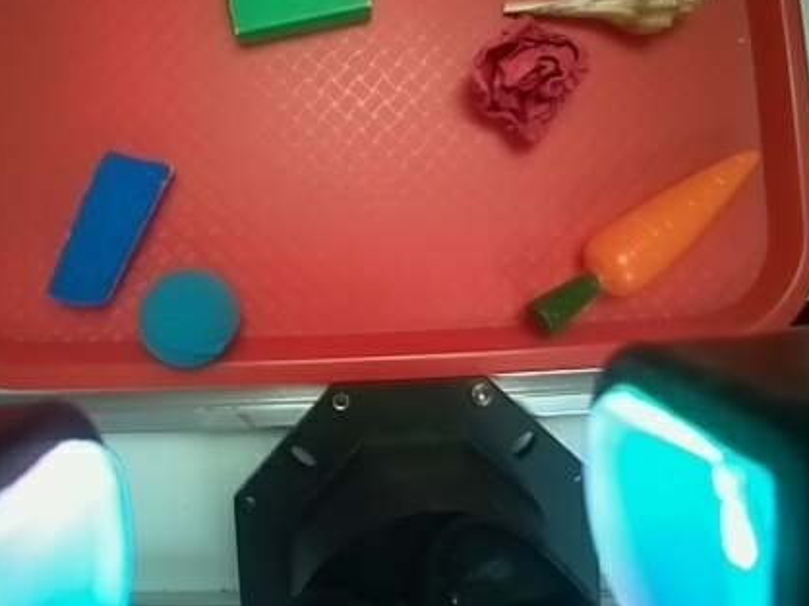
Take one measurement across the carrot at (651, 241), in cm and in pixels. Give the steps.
True size ≈ 2.9 cm
Endpoints: (625, 213), (671, 263)
Size in pixels = sqrt((671 - 625)^2 + (263 - 213)^2) = 68 px
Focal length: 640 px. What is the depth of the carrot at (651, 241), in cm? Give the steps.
Depth = focal length * true size / size in pixels = 640 * 2.9 / 68 = 27.3 cm
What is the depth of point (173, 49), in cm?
28.8
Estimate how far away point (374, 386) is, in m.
0.268
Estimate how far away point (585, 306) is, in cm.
28.3
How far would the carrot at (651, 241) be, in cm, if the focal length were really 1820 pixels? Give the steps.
Depth = focal length * true size / size in pixels = 1820 * 2.9 / 68 = 77.6 cm
